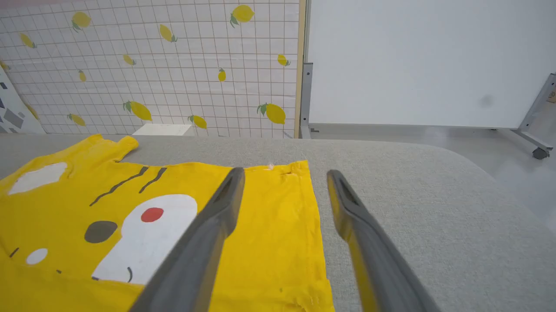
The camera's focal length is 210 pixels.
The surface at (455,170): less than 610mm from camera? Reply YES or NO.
YES
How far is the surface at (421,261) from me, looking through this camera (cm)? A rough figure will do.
21cm
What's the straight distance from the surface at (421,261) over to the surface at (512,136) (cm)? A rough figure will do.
139cm
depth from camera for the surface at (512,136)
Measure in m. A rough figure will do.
1.07m
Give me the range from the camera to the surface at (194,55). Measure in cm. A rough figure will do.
79cm
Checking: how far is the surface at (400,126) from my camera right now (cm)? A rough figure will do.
110cm
